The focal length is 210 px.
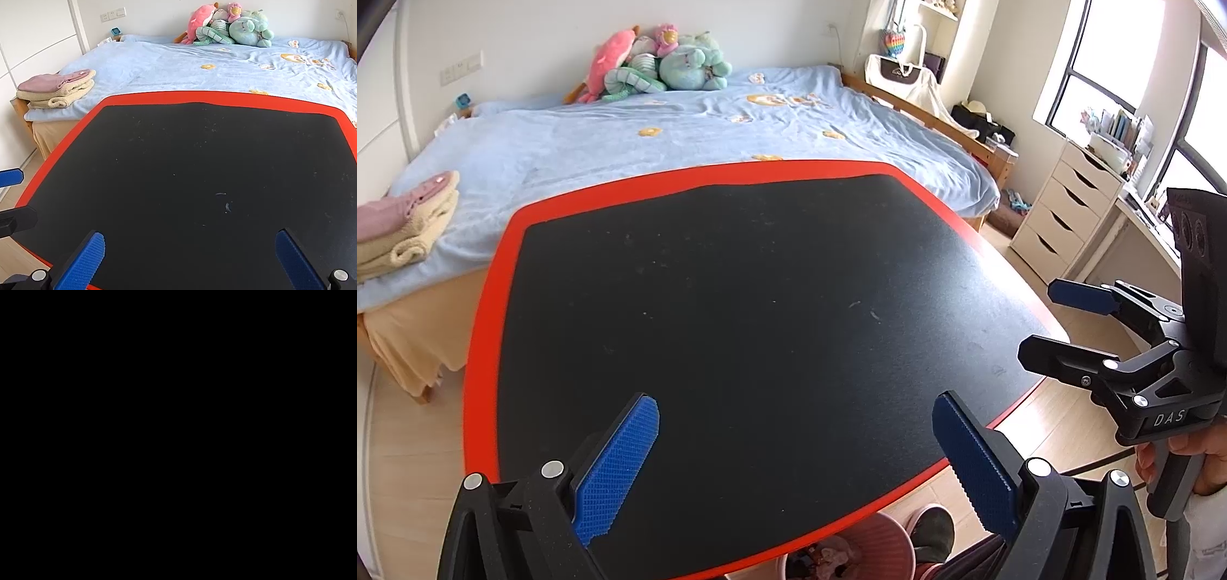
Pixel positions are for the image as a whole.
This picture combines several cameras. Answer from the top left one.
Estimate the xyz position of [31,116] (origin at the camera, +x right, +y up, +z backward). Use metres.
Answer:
(-0.736, 0.171, -0.852)

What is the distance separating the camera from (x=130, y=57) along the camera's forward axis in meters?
1.116

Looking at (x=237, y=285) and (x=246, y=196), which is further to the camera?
(x=246, y=196)

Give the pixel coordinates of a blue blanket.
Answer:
(222,66)

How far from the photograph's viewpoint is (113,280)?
0.211 m

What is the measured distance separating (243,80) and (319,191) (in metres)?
0.572

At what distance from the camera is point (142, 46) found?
1276 mm

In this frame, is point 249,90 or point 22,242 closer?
point 22,242

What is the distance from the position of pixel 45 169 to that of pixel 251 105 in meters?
0.509

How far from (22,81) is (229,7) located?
1.549 m

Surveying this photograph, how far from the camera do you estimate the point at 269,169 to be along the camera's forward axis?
316mm

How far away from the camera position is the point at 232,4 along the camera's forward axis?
1177 mm

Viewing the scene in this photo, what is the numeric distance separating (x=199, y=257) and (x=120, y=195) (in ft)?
0.527

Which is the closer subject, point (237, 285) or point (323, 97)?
point (237, 285)

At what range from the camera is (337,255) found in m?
0.180

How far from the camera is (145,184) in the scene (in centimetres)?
33.0

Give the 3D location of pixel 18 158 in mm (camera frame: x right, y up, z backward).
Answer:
(-1179, -51, -1206)

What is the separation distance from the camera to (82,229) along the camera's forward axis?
27.6cm
